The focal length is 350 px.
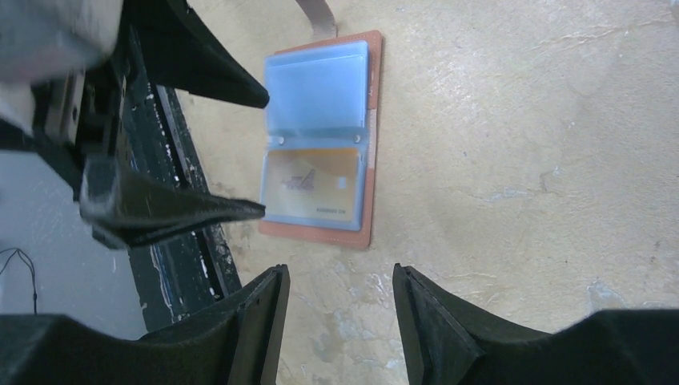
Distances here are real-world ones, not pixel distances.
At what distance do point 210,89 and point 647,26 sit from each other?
0.832 ft

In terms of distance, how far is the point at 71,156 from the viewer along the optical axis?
0.144m

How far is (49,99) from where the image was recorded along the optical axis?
0.125 metres

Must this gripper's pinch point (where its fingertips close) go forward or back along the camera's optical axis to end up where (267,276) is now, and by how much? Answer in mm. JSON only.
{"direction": "back", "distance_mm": 21}

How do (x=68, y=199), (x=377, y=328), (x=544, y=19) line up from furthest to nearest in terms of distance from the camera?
1. (x=68, y=199)
2. (x=377, y=328)
3. (x=544, y=19)

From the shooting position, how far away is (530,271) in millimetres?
204

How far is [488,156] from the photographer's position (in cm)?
21.8

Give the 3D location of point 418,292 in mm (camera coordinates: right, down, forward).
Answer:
(22, 29, 106)

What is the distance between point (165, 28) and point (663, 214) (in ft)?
0.896

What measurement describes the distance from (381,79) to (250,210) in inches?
5.34

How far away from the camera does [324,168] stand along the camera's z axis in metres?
0.269

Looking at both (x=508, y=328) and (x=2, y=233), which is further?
(x=2, y=233)

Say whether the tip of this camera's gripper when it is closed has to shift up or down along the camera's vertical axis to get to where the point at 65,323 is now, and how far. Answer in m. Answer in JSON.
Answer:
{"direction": "up", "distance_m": 0.023}

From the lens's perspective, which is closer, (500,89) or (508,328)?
(508,328)

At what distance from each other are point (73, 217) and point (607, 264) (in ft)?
1.923

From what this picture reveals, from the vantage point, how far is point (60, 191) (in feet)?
1.610

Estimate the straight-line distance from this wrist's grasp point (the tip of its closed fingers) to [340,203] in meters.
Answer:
0.116

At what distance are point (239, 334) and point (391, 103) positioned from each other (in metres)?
0.209

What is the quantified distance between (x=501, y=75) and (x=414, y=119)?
2.39 inches

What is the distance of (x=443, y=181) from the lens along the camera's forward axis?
0.232 metres

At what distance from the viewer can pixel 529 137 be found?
207mm

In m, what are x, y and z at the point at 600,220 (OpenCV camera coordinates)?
(0.140, 0.013, 0.188)

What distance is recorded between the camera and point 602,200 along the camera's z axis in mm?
188

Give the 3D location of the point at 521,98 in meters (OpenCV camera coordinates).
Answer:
(0.107, -0.060, 0.210)

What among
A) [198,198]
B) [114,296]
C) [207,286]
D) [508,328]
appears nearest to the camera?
[508,328]

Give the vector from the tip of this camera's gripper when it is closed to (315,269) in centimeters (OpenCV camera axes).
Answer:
(-2.2, 2.3, 13.4)

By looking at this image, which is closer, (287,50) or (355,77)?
(355,77)
